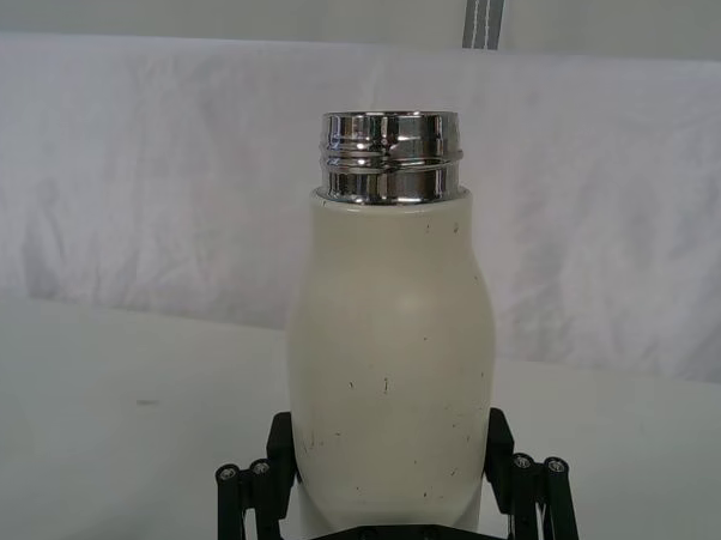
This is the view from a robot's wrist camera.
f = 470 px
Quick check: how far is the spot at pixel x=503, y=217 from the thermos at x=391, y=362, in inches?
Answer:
approx 16.7in
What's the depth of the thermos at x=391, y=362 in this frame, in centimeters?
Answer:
It's about 12.1cm away.
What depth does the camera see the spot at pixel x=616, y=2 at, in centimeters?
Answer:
Around 63.4cm.
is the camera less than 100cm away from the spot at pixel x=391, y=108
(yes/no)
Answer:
Yes
